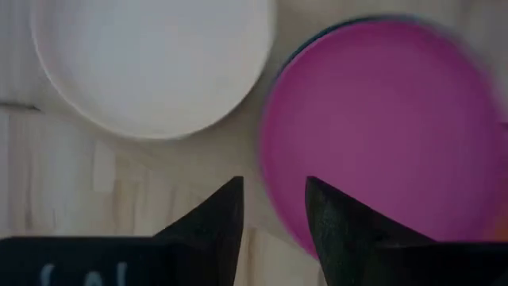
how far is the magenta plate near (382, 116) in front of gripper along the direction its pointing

~11.3 cm

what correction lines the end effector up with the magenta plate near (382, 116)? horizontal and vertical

right 9.5 cm; up 0.5 cm

